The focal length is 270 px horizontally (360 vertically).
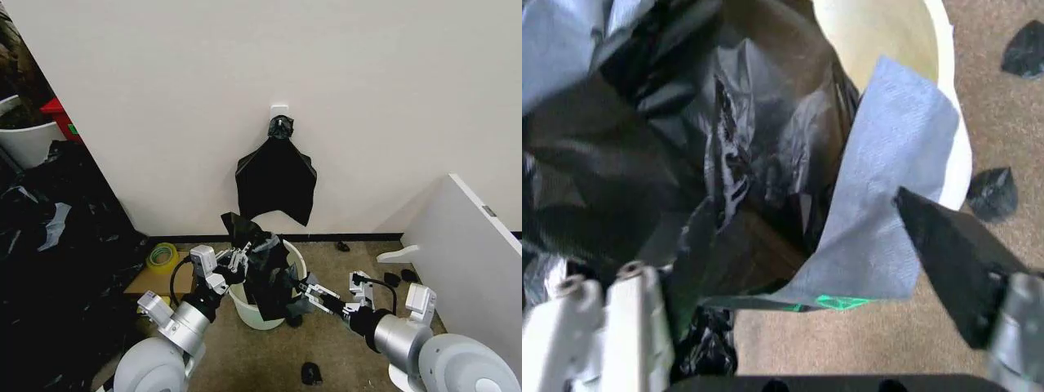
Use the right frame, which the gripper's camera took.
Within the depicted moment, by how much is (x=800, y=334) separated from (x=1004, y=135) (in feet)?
1.561

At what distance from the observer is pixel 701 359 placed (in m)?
0.750

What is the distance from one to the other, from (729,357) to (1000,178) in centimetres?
70.9

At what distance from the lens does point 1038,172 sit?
36.7cm

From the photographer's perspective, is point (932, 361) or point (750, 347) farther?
point (750, 347)

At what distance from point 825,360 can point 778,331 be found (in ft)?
0.485

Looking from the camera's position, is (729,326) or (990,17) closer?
(990,17)

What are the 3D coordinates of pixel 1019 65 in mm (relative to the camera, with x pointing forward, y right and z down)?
(397, 363, -148)

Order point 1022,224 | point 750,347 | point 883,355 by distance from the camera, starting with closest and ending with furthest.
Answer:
point 1022,224 < point 883,355 < point 750,347

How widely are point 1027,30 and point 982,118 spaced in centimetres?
10.7

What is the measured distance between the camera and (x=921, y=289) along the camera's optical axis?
440 mm

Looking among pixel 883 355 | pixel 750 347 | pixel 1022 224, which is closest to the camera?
pixel 1022 224

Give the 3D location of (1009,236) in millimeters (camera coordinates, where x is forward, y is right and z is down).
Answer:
(377, 331, 43)

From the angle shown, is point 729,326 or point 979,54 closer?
point 979,54

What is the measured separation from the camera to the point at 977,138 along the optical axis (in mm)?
422

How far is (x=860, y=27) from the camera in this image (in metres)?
0.350

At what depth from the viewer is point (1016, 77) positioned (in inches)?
15.69

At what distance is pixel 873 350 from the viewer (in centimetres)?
48.7

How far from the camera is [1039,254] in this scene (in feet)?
1.157

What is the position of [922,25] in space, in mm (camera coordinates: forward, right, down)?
(263, 142, -128)

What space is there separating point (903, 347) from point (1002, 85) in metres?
0.354

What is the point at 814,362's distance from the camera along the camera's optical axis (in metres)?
0.572

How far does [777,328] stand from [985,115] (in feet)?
1.777
